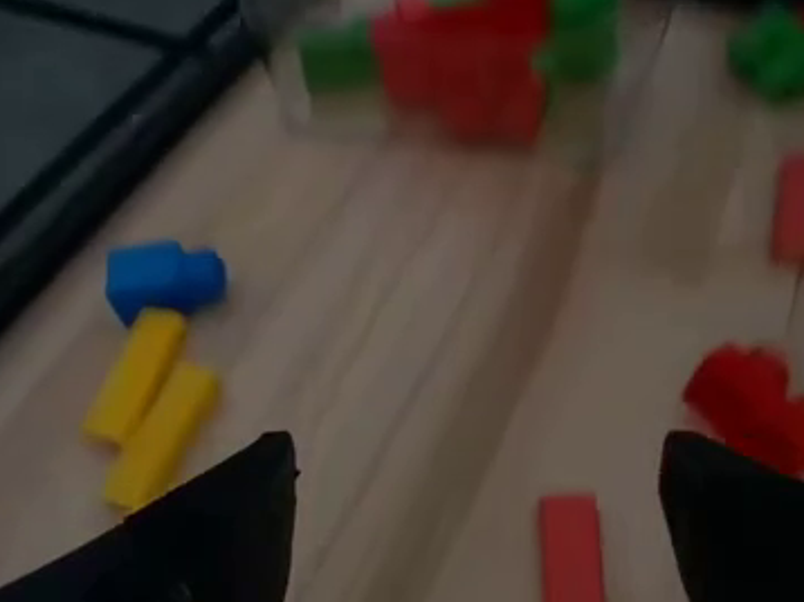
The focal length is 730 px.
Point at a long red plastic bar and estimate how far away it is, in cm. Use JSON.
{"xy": [573, 587], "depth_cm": 29.7}
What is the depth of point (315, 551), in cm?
32.3
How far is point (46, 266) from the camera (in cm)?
41.6
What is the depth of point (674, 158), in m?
0.45
